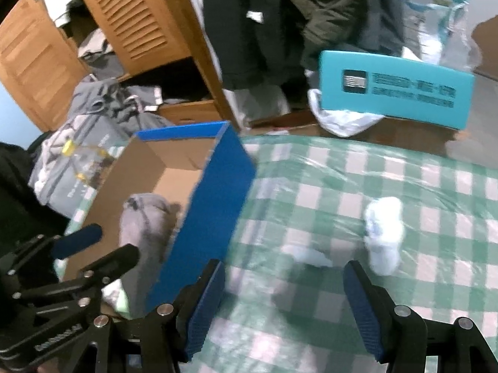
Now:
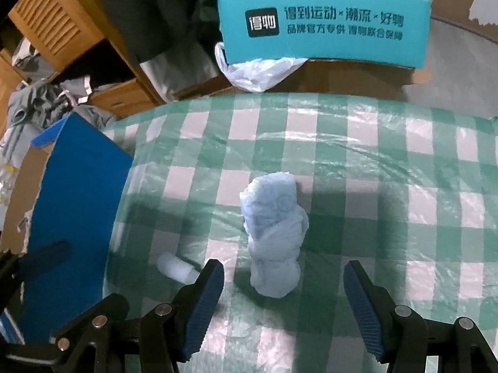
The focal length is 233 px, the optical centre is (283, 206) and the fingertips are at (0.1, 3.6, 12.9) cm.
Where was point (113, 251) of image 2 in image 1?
[240, 241]
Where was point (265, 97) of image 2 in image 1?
[369, 146]
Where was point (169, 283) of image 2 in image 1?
[302, 267]
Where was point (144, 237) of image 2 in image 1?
[279, 232]
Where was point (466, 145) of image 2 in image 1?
[491, 189]
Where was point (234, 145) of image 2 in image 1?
[350, 176]
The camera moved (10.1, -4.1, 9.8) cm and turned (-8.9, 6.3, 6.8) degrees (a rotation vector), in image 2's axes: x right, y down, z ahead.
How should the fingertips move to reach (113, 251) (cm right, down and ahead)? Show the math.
Match in image 1: (240, 241)
Lens distortion: too large to triangulate
Depth by eye: about 20.5 cm
Right of the camera: about -19.1 cm
Down from the camera: about 5.1 cm
From the fingertips = (right, down, depth) - fingertips = (-19.1, 5.1, 20.5) - (0.1, 3.6, 12.9) = (-19.2, 1.5, 7.6) cm
Between the fingers? no
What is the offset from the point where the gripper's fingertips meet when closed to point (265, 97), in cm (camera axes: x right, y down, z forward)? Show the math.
Match in image 1: (369, 146)
Lens distortion: too large to triangulate
Depth by eye: about 22.6 cm
Right of the camera: about -2.0 cm
Down from the camera: about -11.5 cm
From the fingertips = (right, down, depth) - fingertips = (-2.0, -11.5, 22.6) - (0.1, 3.6, 12.9) = (-2.1, -15.1, 9.7) cm
Between the fingers? no
